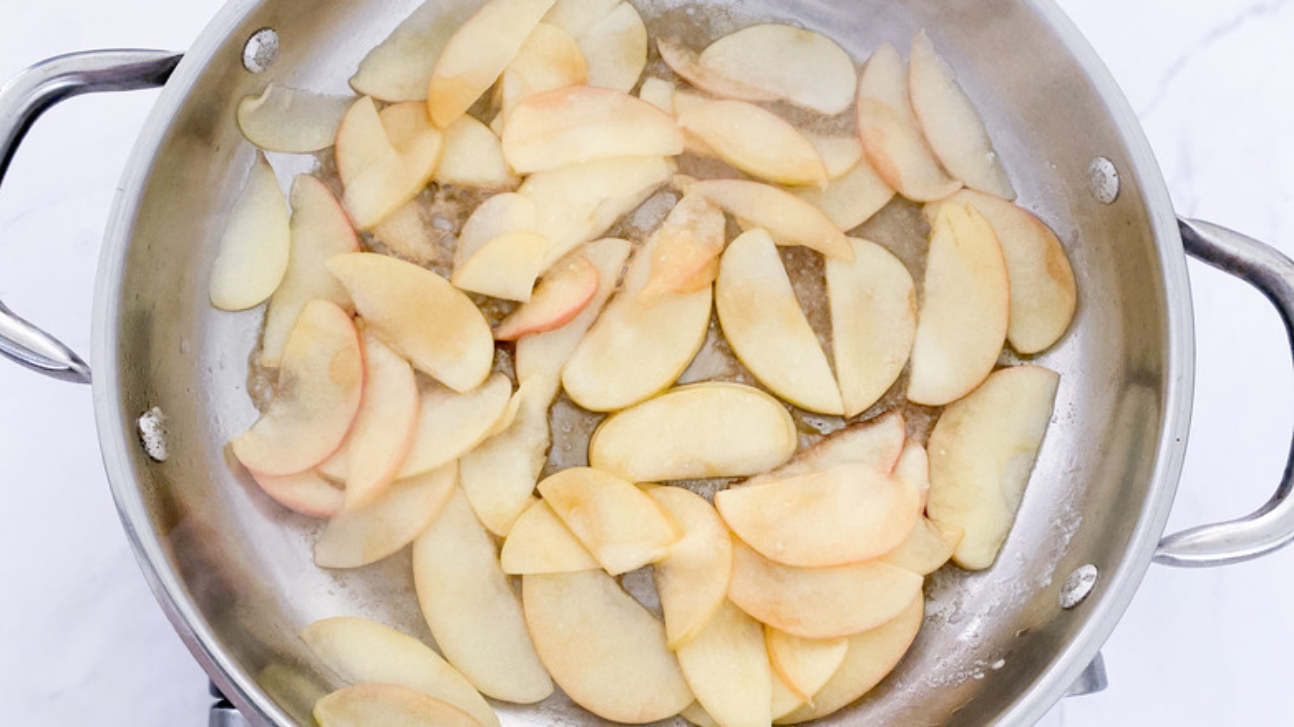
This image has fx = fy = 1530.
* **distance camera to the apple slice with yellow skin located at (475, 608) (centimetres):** 44
